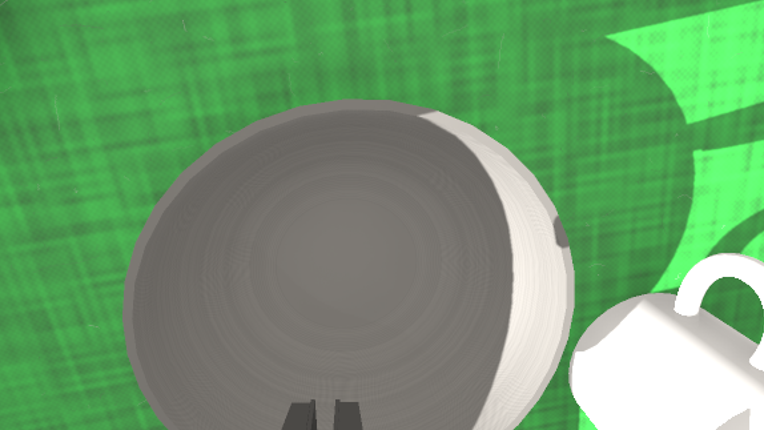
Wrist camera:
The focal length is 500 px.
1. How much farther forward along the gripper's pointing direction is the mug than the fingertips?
Around 2.7 inches.
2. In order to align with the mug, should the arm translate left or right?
Right.
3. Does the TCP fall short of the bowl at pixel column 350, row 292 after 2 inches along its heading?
Yes.
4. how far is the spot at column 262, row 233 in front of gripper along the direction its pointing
Around 4.2 inches.
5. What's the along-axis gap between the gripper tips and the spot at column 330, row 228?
Around 4.4 inches.
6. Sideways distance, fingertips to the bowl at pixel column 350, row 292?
Right by 0.1 inches.
